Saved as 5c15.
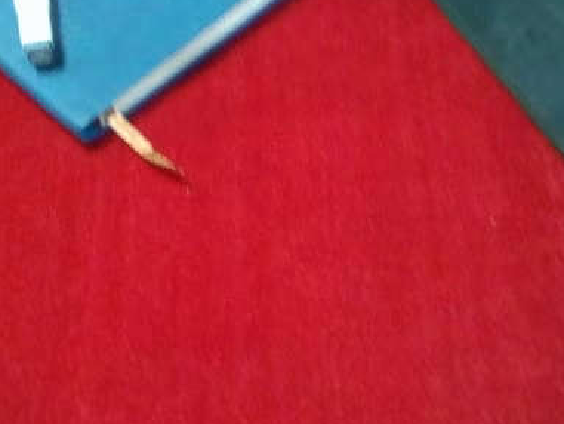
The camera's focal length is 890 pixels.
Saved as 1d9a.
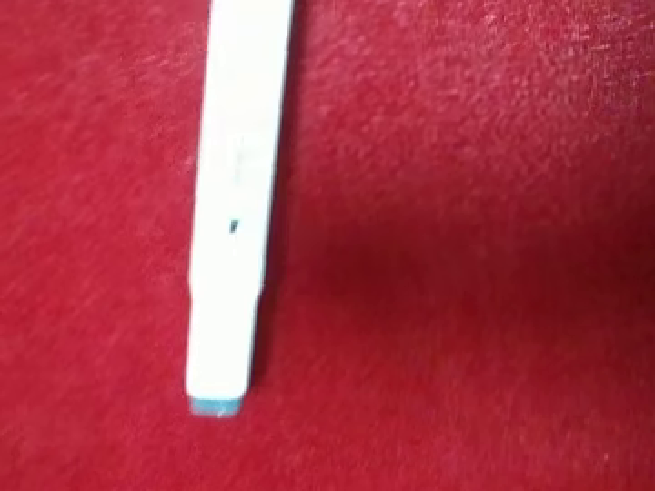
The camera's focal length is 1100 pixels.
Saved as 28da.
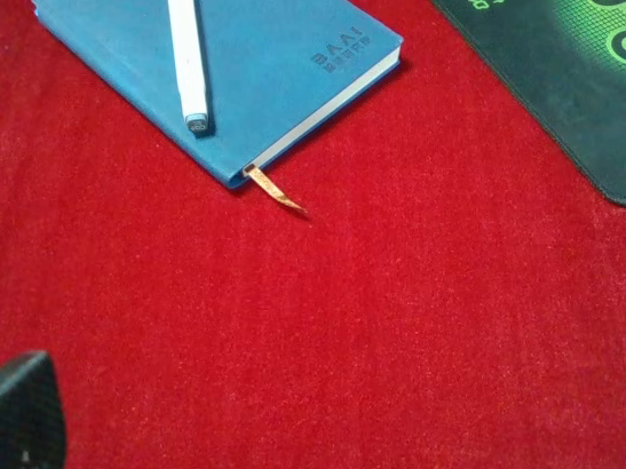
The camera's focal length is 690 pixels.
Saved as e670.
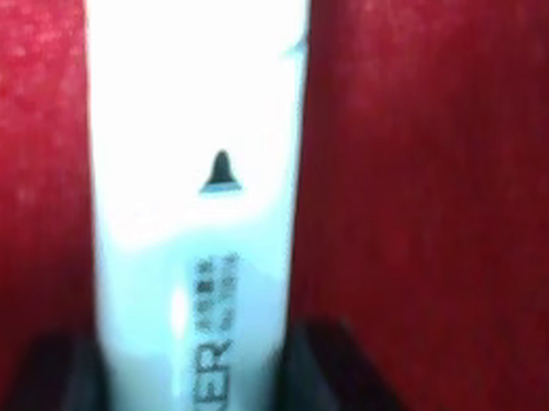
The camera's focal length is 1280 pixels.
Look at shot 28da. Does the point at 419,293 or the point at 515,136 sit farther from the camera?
point at 515,136
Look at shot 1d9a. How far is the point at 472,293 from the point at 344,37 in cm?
6.6
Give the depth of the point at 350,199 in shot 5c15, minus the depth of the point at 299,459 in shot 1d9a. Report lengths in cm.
13.8
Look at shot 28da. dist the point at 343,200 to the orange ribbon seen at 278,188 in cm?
3.9
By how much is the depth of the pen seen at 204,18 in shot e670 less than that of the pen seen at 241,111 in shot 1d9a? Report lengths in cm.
13.9
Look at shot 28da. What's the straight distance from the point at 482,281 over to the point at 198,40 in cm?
23.7
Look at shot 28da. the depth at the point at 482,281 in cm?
37.8
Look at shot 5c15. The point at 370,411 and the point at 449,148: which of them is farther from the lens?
point at 449,148
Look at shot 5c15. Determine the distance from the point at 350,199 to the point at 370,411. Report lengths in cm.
9.7
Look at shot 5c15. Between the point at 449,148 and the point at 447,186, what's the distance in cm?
2.1
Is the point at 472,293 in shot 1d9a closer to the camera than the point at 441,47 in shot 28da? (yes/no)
Yes
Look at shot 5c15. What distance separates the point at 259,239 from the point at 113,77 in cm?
10.1
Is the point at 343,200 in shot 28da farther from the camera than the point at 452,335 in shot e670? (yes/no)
Yes
